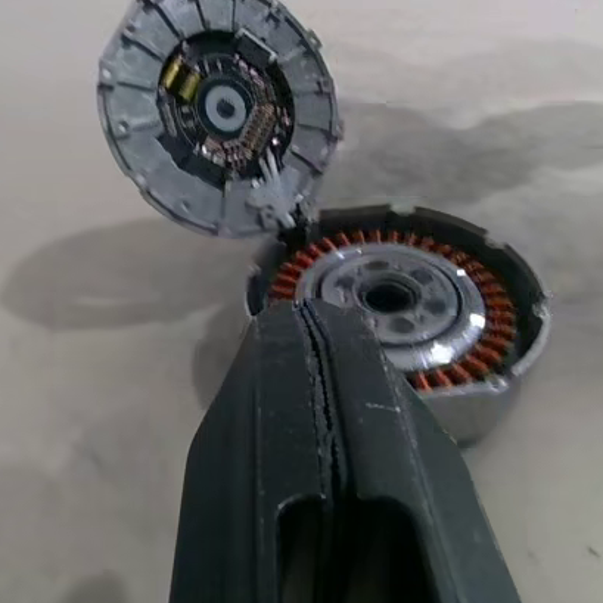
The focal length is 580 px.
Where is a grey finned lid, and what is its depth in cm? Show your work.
Position in the image: (171, 11)
Edges: (111, 41), (324, 167)
Span in the image = √((324 - 111)² + (167 - 41)²) = 247 px
True span ≈ 8.7 cm
Distance from the camera = focal length × true span / span in the image = 580 × 8.7 / 247 = 20.4 cm
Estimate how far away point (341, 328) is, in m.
0.082
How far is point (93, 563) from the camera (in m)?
0.150
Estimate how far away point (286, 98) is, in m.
0.218
